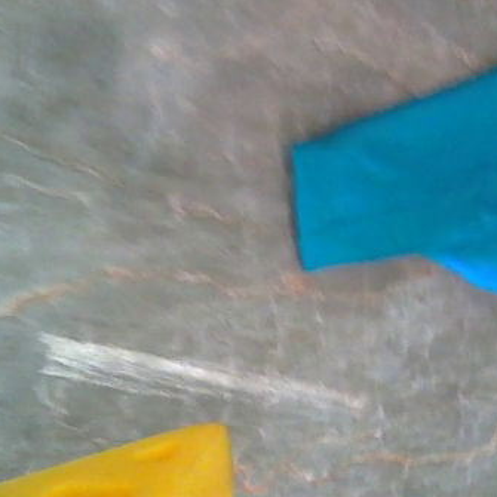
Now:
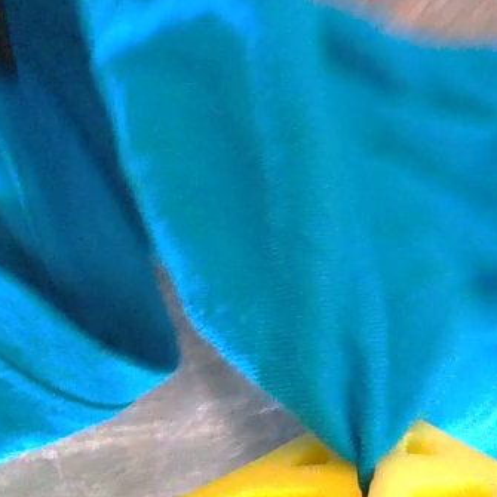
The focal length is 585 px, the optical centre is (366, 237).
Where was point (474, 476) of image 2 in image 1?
on the gripper
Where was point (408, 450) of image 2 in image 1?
on the gripper
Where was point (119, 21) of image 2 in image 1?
out of view
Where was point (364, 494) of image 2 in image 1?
on the gripper
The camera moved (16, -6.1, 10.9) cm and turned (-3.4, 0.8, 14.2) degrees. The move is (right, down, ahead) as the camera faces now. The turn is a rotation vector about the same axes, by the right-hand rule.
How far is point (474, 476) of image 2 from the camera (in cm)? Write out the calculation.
Match in image 1: it moves with the camera, so can't triangulate
Estimated depth ≈ 7.1 cm
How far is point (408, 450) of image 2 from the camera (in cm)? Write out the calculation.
Match in image 1: it moves with the camera, so can't triangulate
Estimated depth ≈ 8.1 cm
